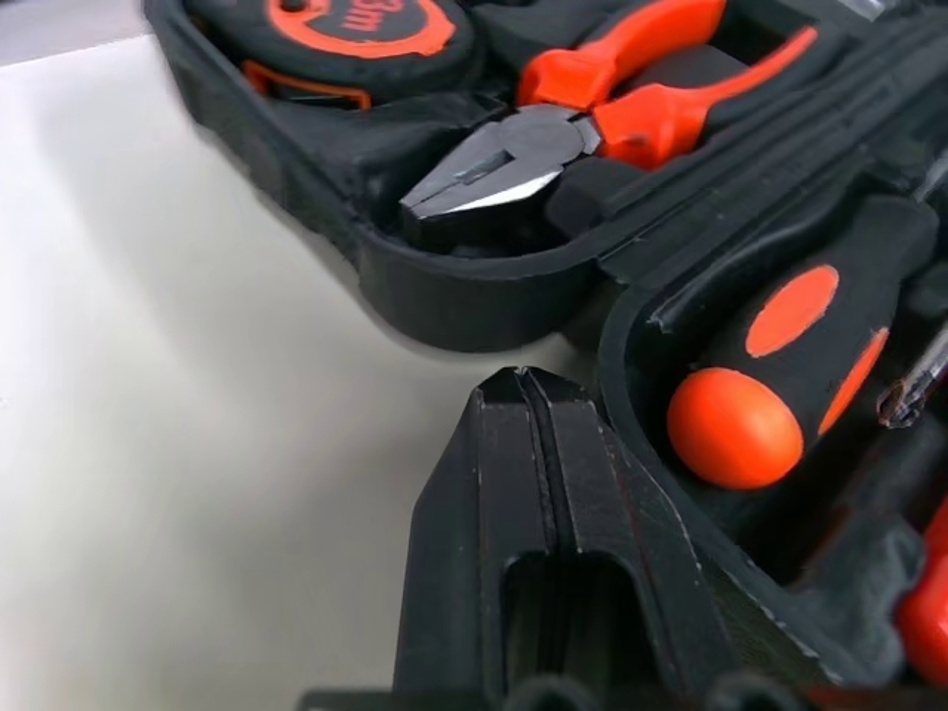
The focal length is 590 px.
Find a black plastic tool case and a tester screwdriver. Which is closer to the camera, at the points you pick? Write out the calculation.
Black plastic tool case: pixel (864, 132), depth: about 13.1 cm
Tester screwdriver: pixel (778, 376), depth: about 9.2 cm
Depths: 9.2 < 13.1
Answer: tester screwdriver
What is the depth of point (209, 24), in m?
0.133
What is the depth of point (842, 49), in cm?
15.3
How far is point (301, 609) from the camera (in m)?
0.084
